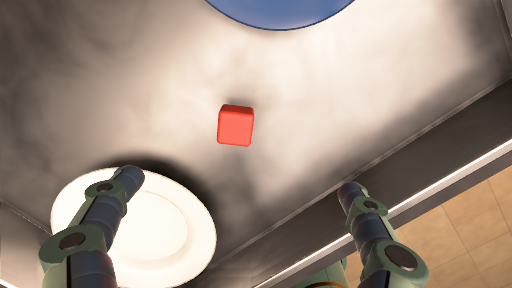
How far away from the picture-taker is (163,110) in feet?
0.625

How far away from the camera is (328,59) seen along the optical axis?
180mm

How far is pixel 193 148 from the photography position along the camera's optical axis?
8.09 inches

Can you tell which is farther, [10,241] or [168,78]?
[10,241]

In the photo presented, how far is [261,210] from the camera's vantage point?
23.6 cm

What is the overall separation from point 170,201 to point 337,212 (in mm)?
160

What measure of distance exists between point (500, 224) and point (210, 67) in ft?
7.473

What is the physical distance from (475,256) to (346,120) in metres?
2.282

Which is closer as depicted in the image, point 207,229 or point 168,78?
point 168,78

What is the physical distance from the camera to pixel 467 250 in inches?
62.91

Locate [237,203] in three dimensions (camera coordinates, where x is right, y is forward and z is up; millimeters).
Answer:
(-20, 231, -63)

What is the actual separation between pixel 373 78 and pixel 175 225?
241 millimetres

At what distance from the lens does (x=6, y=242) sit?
204 mm

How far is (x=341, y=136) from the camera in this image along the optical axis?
0.677ft

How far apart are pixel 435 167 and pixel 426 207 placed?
0.342 feet

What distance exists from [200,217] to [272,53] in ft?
0.546

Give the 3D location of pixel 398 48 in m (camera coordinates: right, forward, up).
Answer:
(0.117, 0.178, 0.078)

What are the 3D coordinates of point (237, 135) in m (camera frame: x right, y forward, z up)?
(-0.015, 0.172, 0.007)

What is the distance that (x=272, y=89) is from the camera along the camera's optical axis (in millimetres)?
187

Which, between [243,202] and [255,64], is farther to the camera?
[243,202]

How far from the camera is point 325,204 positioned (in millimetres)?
220
